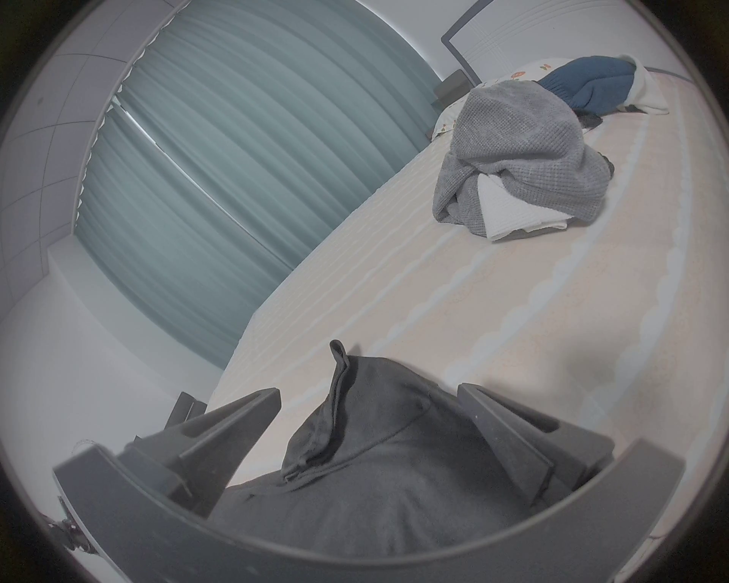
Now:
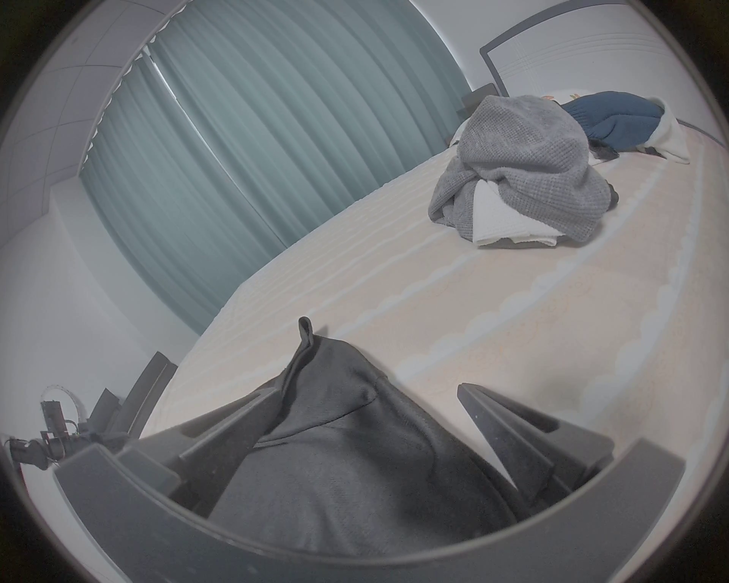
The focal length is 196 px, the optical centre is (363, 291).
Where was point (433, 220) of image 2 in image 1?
[439, 220]
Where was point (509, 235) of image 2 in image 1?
[522, 226]
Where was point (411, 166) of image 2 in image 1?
[400, 166]
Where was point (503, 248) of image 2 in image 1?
[517, 238]
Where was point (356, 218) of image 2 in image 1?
[358, 229]
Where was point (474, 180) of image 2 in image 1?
[473, 175]
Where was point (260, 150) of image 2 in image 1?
[249, 179]
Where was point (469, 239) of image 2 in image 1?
[482, 235]
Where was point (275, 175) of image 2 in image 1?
[268, 201]
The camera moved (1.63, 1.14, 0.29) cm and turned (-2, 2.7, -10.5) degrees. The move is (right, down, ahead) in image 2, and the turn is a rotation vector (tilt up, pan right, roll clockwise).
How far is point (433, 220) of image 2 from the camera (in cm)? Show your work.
Same point in image 1: (439, 220)
Lens distortion: small
With the camera's turn undone = (439, 220) rotated by (2, -2.7, 10.5) degrees = (442, 228)
Shift in x = 442 - 433 = 9 px, too small to triangulate
Estimated depth ~ 27.3 cm
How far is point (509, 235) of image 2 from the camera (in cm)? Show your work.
Same point in image 1: (522, 226)
Lens distortion: too large to triangulate
Estimated depth ~ 13.8 cm
